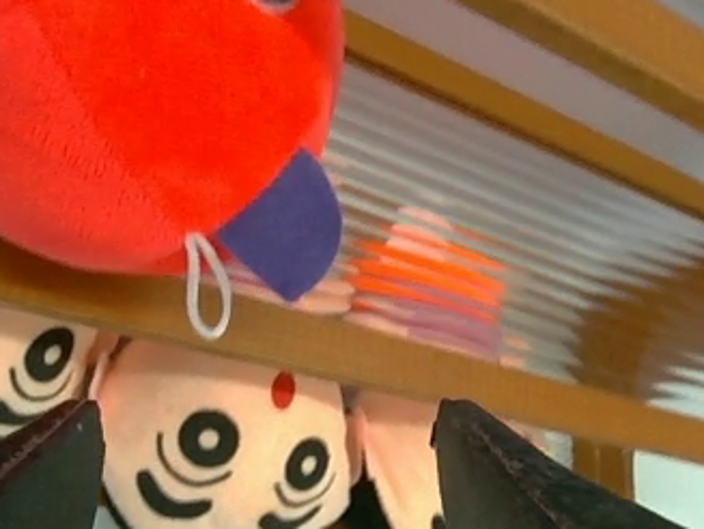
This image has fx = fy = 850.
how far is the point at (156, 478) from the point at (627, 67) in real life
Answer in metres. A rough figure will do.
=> 0.21 m.
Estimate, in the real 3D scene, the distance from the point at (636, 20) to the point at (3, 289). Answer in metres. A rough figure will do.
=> 0.17 m.
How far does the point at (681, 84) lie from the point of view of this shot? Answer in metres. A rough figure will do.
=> 0.19 m.
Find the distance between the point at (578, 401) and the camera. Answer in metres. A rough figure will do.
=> 0.34 m.
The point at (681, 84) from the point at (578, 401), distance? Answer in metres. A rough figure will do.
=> 0.18 m.
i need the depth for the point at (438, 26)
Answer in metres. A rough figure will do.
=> 0.33 m.
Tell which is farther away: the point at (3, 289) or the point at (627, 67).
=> The point at (3, 289).
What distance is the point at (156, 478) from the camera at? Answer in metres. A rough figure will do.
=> 0.30 m.
